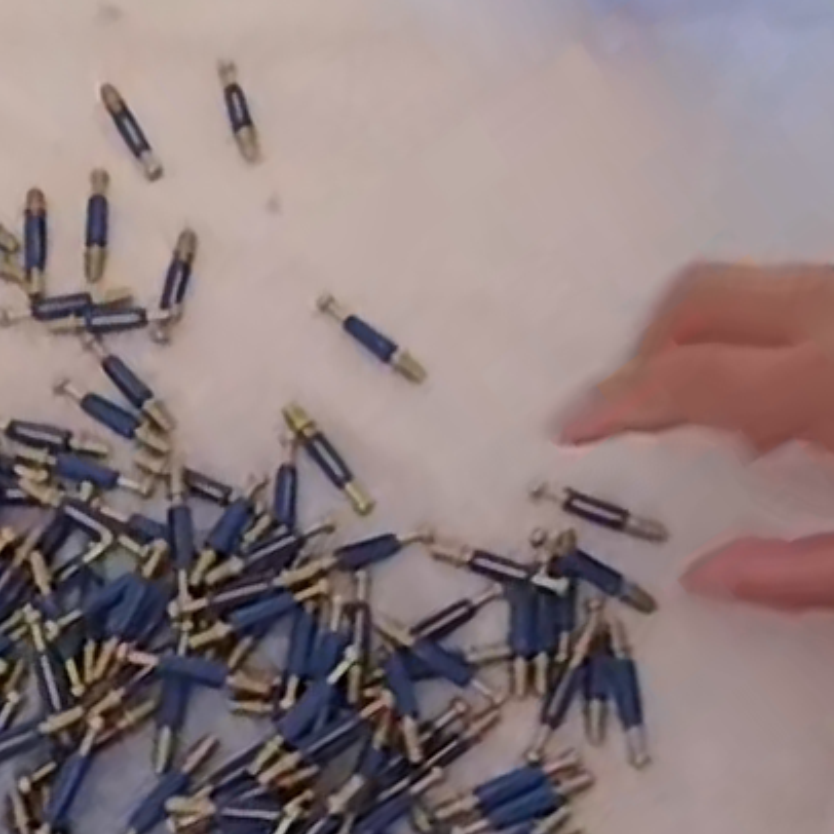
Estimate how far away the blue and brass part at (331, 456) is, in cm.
37.5
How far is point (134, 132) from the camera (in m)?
0.423
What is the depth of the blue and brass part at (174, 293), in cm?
39.7
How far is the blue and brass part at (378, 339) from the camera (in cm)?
39.3
